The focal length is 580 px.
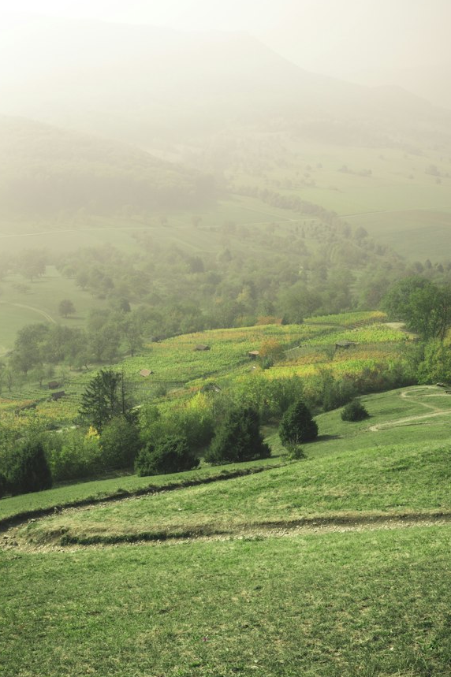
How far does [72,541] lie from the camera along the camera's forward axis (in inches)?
994

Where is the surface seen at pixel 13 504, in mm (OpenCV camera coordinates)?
(-12164, 9473, 33718)

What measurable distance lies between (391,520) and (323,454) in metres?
16.5

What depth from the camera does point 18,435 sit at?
67078 millimetres

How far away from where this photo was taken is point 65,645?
13.8 m

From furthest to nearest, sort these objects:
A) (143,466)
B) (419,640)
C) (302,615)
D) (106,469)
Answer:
(106,469) > (143,466) > (302,615) > (419,640)

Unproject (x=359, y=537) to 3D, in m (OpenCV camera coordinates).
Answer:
(4.67, 6.95, 20.87)

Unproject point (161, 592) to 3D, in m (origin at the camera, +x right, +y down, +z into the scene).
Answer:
(-1.83, 7.20, 16.99)

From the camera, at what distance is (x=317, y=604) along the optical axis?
14.5 metres

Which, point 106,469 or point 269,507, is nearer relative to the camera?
point 269,507

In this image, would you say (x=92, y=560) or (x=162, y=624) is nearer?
(x=162, y=624)

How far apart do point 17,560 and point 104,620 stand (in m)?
9.11

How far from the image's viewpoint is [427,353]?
232 feet

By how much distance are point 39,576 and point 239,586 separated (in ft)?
25.0

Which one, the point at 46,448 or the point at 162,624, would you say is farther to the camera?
the point at 46,448

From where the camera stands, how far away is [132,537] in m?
24.8

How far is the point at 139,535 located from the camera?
24.8 m

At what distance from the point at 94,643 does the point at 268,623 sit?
13.1 ft

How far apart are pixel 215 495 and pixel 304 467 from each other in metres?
5.31

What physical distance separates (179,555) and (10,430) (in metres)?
53.5

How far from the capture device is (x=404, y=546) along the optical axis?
18.4 meters

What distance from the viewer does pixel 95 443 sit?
1989 inches

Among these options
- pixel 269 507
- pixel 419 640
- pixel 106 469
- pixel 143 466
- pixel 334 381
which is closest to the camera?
pixel 419 640
